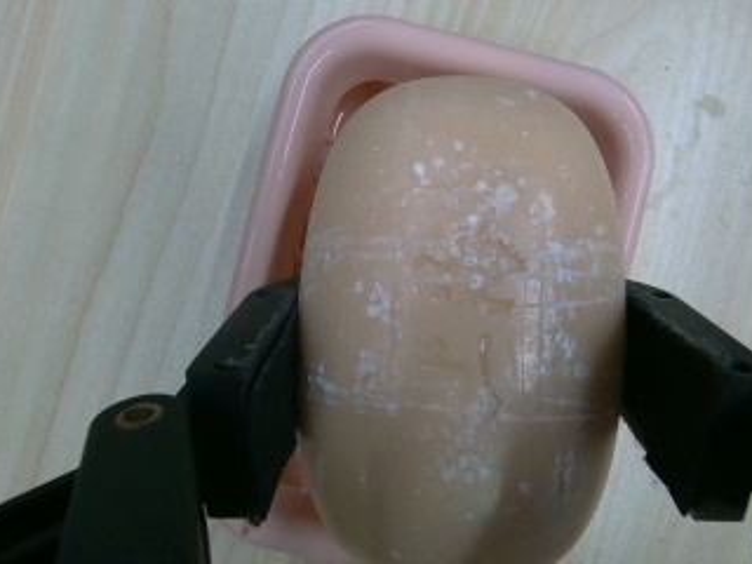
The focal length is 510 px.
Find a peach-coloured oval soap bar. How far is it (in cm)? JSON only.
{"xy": [464, 290], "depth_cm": 7.4}
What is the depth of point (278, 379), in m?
0.076
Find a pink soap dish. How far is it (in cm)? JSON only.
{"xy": [372, 52], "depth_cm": 11.7}
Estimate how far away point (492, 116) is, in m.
0.079
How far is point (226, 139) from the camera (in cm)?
14.4
